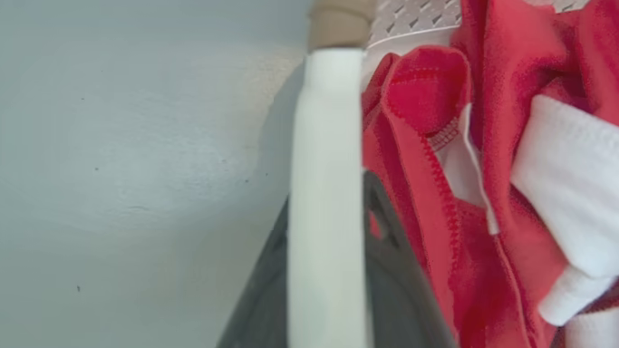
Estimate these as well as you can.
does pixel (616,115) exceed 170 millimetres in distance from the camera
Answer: no
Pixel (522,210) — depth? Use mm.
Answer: 125
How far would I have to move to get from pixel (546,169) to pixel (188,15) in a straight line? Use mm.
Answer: 160
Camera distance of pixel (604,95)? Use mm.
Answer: 116
